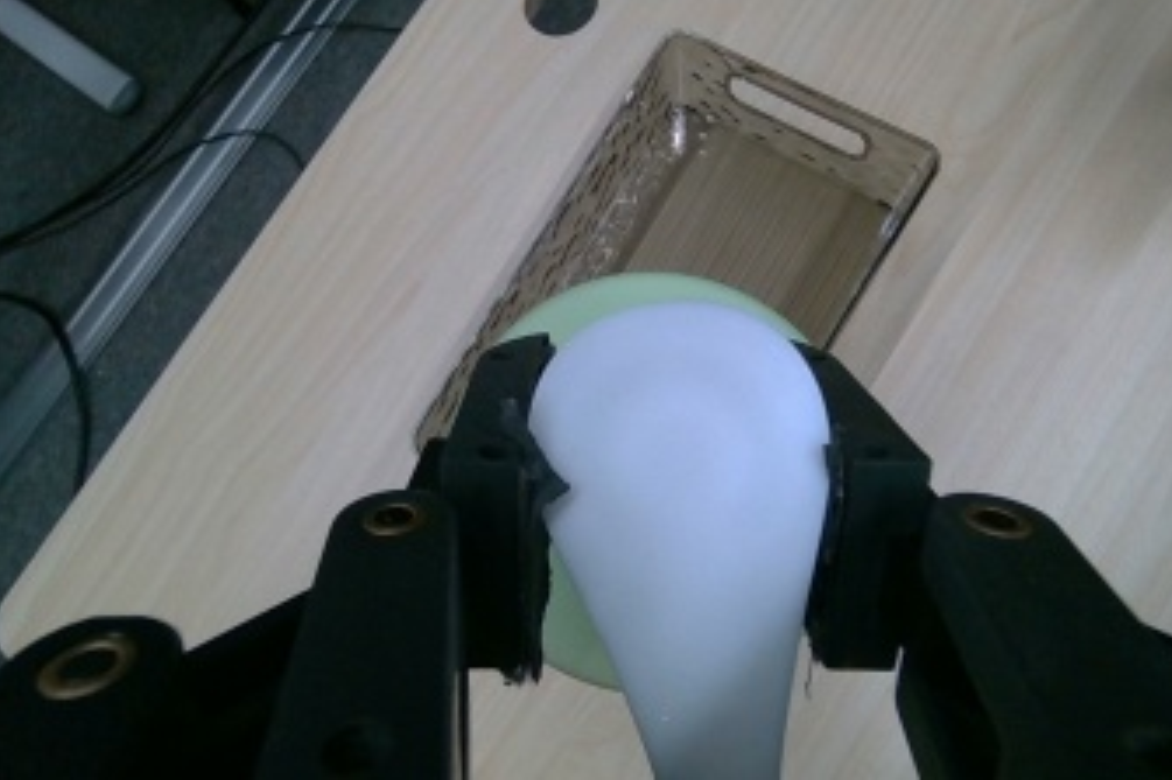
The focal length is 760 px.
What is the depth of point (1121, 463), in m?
0.40
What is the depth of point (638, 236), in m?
0.46
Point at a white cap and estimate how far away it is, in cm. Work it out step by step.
Pixel: (680, 466)
Edge pixels: (554, 540), (820, 540)
Span in pixels = 820 − 554 = 266 px
Actual span ≈ 2.9 cm
Distance = focal length × actual span ÷ span in pixels = 760 × 2.9 ÷ 266 = 8.3 cm
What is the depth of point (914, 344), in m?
0.43
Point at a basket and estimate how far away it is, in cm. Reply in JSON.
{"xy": [753, 187], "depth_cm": 45.6}
